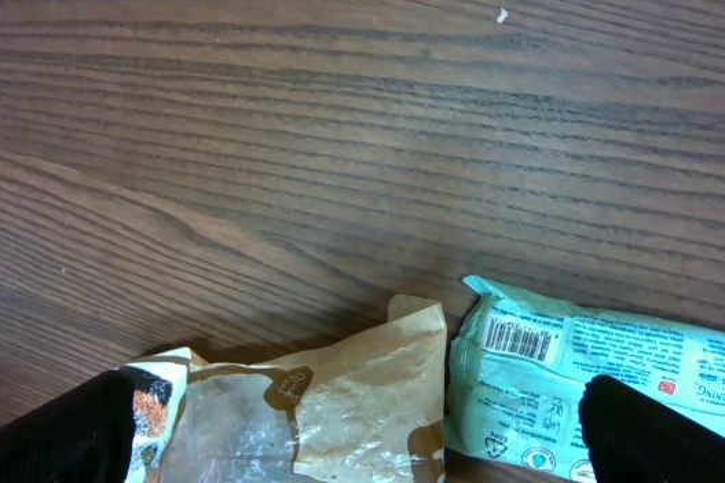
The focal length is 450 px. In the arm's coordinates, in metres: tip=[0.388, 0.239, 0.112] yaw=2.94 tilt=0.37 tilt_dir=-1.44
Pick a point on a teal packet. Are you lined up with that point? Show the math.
Teal packet: at (535, 343)
Where the gripper would land: (401, 287)
Error right in the image ≈ 0.056 m
Error up in the image ≈ -0.016 m
Image right, in the arm's axes = (cos(yaw), sin(yaw)) = (cos(2.94), sin(2.94)) = (-0.980, 0.200)
Image up, in the arm's axes = (-sin(yaw), cos(yaw)) = (-0.200, -0.980)
Move = error right * image right + error up * image up = 0.056 * (-0.980, 0.200) + (-0.016) * (-0.200, -0.980) = (-0.052, 0.027) m
Target = tip + move = (0.388, 0.239) + (-0.052, 0.027) = (0.336, 0.266) m
Distance to move = sqrt((-0.052)^2 + 0.027^2) = 0.059 m
Lined up (within 0.02 m)? 0.059 >= 0.02, so no
